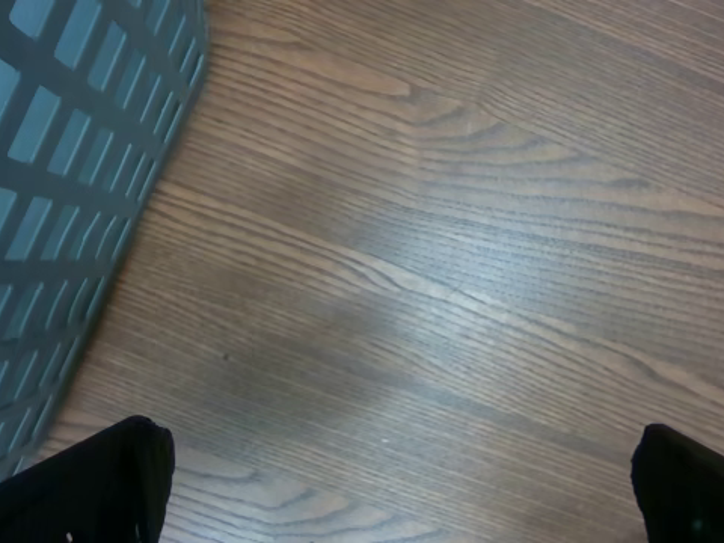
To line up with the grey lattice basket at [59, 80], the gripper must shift left.
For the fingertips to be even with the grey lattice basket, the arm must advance 4.3 inches.
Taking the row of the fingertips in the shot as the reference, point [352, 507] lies below it.
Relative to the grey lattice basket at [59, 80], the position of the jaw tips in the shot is lower.
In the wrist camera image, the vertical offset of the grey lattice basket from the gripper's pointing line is 2.3 inches up.
